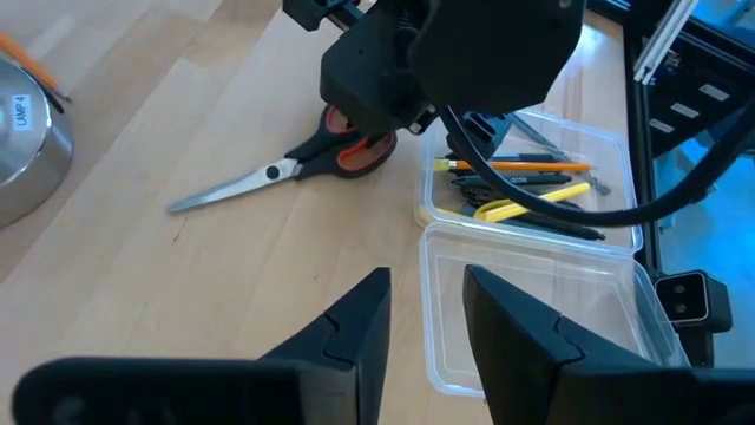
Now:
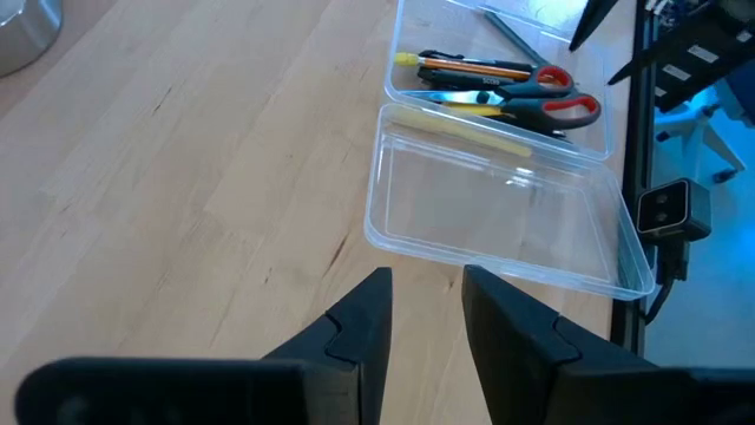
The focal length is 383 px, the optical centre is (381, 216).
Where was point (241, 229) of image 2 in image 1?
hidden
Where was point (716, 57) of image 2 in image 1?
[697, 113]
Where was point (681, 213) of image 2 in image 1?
[702, 308]
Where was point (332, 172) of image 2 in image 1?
hidden
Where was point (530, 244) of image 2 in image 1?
hidden
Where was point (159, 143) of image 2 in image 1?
[182, 278]
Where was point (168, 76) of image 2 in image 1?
[186, 200]
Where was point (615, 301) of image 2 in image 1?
hidden
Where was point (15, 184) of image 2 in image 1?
[33, 345]
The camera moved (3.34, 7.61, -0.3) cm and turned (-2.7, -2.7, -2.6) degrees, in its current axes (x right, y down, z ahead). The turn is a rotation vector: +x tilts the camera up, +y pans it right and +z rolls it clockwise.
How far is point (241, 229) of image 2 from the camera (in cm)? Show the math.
Match in image 1: hidden, so can't triangulate
Depth by eye: about 26.5 cm
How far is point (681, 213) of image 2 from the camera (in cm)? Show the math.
Match in image 1: (702, 308)
Lens distortion: small
Corrected for the turn = (702, 308) rotated by (2.7, 2.7, 2.6) degrees = (726, 308)
Parallax in y = 308 - 213 = 95 px
Pixels from centre = 308 - 216 = 92 px
Depth = (focal length * move down - pixels from centre * move ahead) / parallax = (383 * 7.61 - 92 * (-0.3)) / 95 = (2914.63 - (-27.6)) / 95 = 2942.23 / 95 = 31.0 cm
